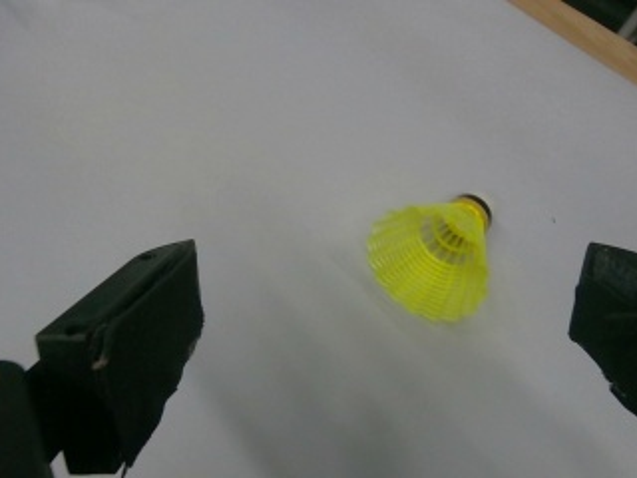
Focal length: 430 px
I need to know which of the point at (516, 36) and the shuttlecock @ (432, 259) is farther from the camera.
The more distant is the point at (516, 36).
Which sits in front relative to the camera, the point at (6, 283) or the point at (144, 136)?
The point at (6, 283), I think.
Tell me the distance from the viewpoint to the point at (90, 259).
I'd estimate 229 mm.
